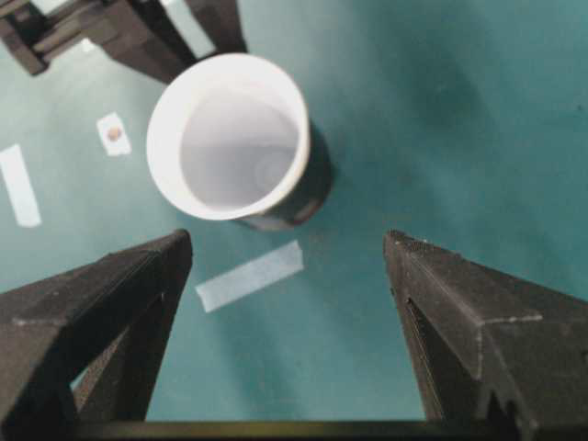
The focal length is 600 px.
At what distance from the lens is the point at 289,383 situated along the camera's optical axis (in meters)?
0.349

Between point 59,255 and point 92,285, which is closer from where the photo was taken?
point 92,285

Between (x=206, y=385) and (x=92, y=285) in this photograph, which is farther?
(x=206, y=385)

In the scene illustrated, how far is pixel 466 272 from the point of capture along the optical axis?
0.111 m

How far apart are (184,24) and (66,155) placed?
12.0cm

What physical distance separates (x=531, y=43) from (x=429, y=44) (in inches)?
2.29

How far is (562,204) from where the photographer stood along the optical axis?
12.99 inches

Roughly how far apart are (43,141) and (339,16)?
21.9 cm

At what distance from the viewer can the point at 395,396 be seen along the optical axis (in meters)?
0.334

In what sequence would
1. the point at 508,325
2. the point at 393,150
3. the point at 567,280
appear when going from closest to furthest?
the point at 508,325
the point at 567,280
the point at 393,150

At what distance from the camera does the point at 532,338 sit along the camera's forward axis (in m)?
0.083

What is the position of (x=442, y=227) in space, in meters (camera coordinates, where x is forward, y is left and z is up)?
(0.343, -0.087, 0.001)

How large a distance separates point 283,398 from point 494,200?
0.166m

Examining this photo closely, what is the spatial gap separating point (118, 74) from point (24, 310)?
34.8cm

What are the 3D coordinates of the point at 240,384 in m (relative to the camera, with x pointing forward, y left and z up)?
(0.355, 0.030, -0.092)

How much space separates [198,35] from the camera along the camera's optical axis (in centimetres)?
39.9

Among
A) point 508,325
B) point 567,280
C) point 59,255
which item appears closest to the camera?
point 508,325

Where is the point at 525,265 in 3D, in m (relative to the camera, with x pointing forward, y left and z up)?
(0.329, -0.130, -0.020)

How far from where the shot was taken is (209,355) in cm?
36.3

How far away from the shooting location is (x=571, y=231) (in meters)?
0.327

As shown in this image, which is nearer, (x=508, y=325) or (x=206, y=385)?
(x=508, y=325)

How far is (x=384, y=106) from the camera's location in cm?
36.2

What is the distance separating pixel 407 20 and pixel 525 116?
0.305 feet
